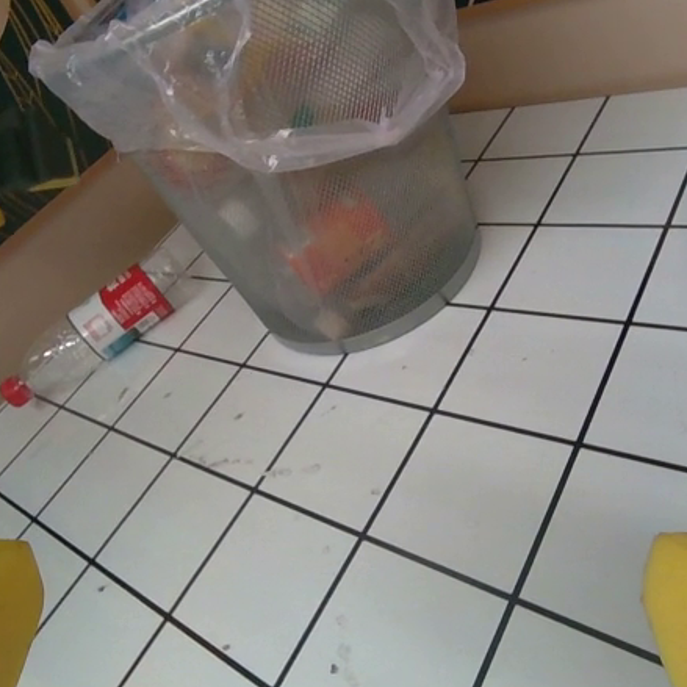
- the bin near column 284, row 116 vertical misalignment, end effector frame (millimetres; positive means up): +31
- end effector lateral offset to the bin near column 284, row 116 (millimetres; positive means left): +27
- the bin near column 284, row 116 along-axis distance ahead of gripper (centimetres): 29.7
